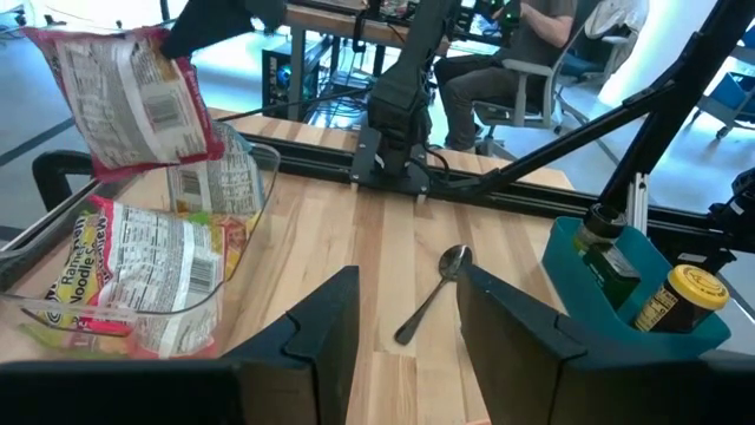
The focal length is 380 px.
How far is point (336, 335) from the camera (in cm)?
7.1
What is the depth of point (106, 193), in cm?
48.1
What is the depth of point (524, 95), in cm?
181.5
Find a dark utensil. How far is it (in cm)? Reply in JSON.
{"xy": [454, 255], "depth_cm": 49.1}
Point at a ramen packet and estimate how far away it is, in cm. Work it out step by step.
Location: (130, 89)
Edges: (74, 117), (188, 60)
Apparent size = √((188 - 74)² + (117 - 60)²) = 127 px
Physical size ≈ 9.9 cm
Distance = focal length × physical size / apparent size = 380 × 9.9 / 127 = 29.6 cm
